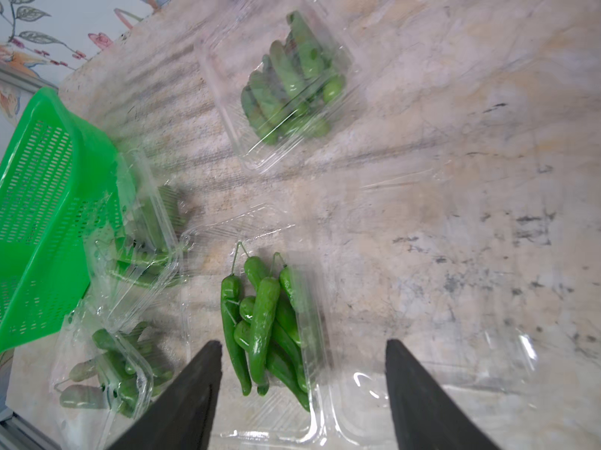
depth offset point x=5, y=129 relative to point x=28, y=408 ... 5 inches
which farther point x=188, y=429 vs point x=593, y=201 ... point x=593, y=201
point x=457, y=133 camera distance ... 8 inches
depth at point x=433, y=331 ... 8 inches
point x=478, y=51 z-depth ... 8 inches
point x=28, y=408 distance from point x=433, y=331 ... 28 inches
